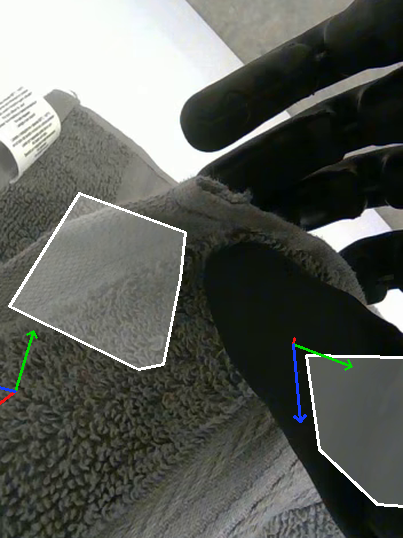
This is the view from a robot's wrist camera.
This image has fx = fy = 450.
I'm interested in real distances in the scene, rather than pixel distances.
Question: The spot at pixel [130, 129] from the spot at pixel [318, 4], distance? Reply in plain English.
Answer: A string stretched from the spot at pixel [130, 129] to the spot at pixel [318, 4] would measure 38.6 cm.

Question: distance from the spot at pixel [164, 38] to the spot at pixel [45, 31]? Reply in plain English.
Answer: A straight line from the spot at pixel [164, 38] to the spot at pixel [45, 31] would be 18.1 cm long.

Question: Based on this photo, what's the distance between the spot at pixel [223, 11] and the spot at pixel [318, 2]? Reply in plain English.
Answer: The distance of the spot at pixel [223, 11] from the spot at pixel [318, 2] is about 12.5 cm.

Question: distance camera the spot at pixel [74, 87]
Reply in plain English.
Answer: The picture puts the spot at pixel [74, 87] at a depth of 30.3 cm.

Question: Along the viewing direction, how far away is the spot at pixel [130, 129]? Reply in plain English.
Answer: The range from the camera to the spot at pixel [130, 129] is 32.4 cm.

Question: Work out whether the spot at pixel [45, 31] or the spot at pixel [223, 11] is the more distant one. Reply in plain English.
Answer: Checking the spot at pixel [45, 31] against the spot at pixel [223, 11], the farther from the camera turns out to be the spot at pixel [223, 11].

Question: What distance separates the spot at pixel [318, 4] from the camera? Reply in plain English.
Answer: Seen from the camera, the spot at pixel [318, 4] lies at a depth of 55.4 cm.

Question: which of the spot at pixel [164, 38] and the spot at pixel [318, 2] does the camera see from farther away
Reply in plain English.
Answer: Between the spot at pixel [318, 2] and the spot at pixel [164, 38], the one that lies farther from the camera is the spot at pixel [318, 2].

